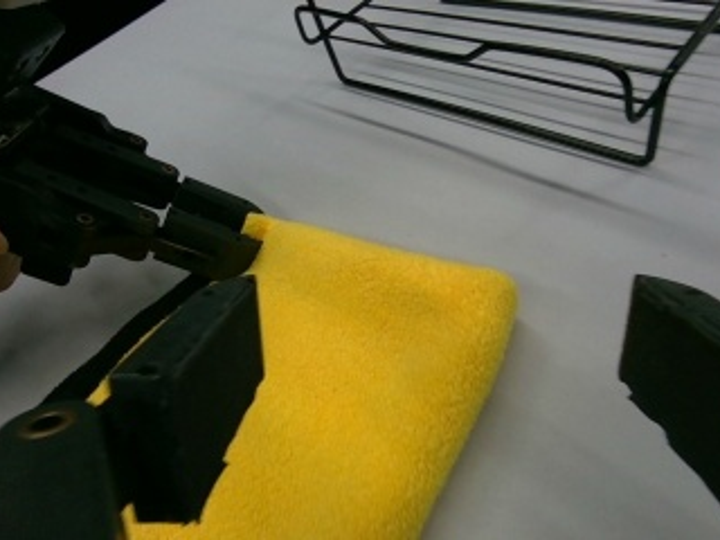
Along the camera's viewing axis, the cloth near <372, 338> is 16.9cm out.
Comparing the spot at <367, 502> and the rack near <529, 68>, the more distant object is the rack near <529, 68>.
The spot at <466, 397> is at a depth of 14.7cm.
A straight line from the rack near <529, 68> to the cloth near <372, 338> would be 19.1cm long.
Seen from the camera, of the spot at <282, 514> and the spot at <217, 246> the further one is the spot at <217, 246>.
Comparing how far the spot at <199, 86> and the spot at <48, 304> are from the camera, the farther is the spot at <199, 86>.
